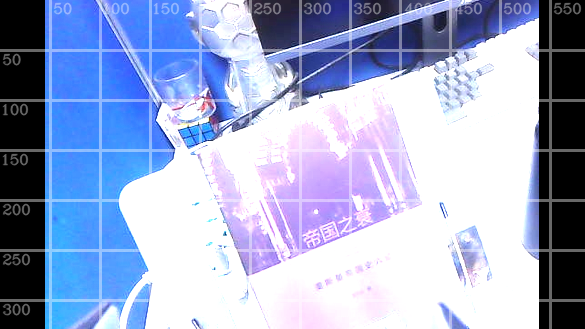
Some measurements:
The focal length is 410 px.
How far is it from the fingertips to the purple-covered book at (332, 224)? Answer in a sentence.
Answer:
I'd put it at 22.1 cm.
